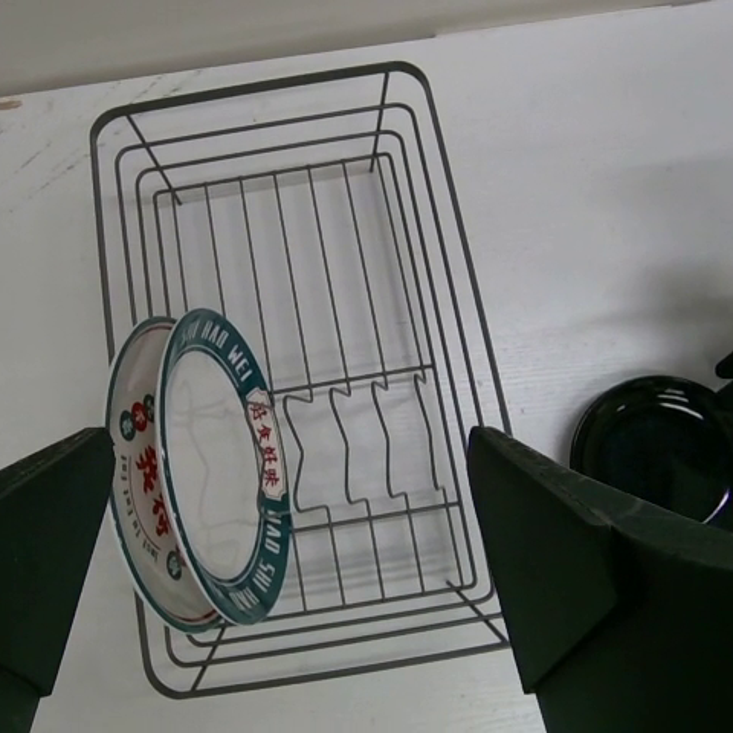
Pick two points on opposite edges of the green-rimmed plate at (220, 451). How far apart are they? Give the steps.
Physical span: about 19.1 cm
Edges: (192, 312), (254, 622)
Span in the image = sqrt((254 - 192)^2 + (622 - 312)^2) = 316 px
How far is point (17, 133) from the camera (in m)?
0.555
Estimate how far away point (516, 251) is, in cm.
51.5
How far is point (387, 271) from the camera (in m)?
0.516
